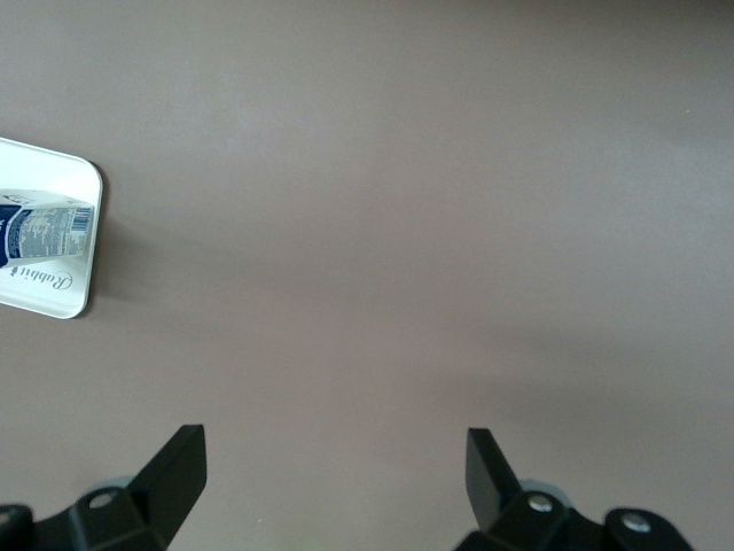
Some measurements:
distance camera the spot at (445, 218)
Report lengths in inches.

22.0

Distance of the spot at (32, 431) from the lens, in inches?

25.7

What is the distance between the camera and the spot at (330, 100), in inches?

21.4

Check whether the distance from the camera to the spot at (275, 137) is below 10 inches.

no

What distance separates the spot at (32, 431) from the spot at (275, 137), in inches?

22.2

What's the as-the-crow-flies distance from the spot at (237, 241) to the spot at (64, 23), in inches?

13.5

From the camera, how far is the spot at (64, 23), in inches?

21.6

